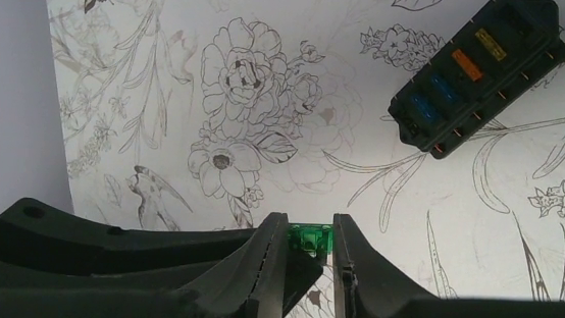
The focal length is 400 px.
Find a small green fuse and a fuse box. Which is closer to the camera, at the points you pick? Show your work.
Small green fuse: at (314, 232), depth ≈ 15.1 cm
Fuse box: at (480, 71), depth ≈ 21.1 cm
Depths: 15.1 < 21.1
Closer to the camera: small green fuse
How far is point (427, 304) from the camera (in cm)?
3.7
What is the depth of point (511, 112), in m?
0.237
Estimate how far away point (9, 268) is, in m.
0.131
